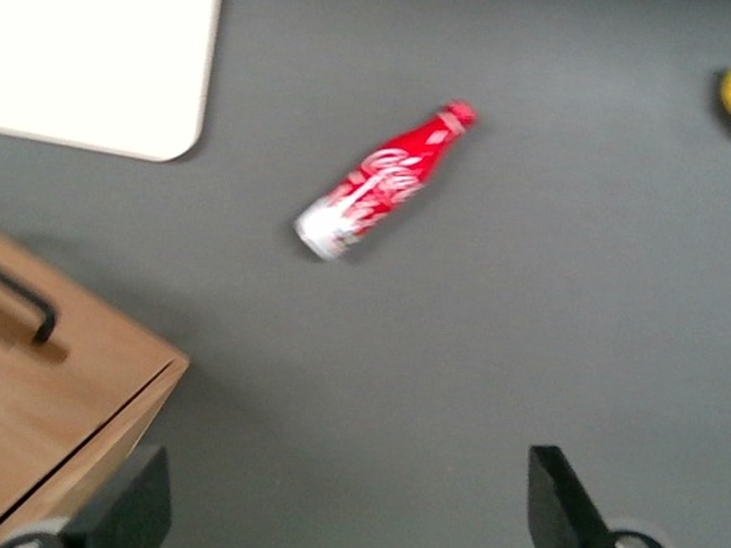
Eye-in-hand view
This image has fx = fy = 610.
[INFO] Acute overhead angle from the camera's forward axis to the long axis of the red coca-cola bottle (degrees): 45
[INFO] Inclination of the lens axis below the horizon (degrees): 78
